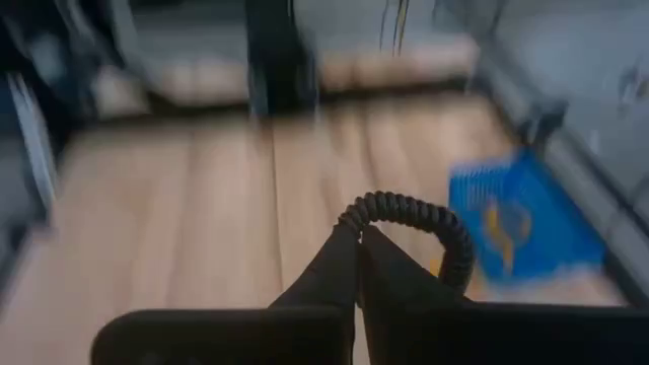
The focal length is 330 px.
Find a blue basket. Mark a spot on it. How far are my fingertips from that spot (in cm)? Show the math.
Where the fingertips would meet: at (353, 240), depth: about 10.9 cm
Blue basket: at (517, 211), depth: about 43.0 cm
Forward = object depth - fingertip depth = 43.0 - 10.9 = 32.1 cm
Right of the fingertips: about 24.8 cm
Down from the fingertips: about 1.7 cm
Distance = sqrt(forward^2 + right^2 + down^2) = sqrt(32.1^2 + 24.8^2 + 1.7^2) = 40.6 cm
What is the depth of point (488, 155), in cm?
49.8
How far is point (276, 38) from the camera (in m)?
0.47
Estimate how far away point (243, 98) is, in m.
0.56
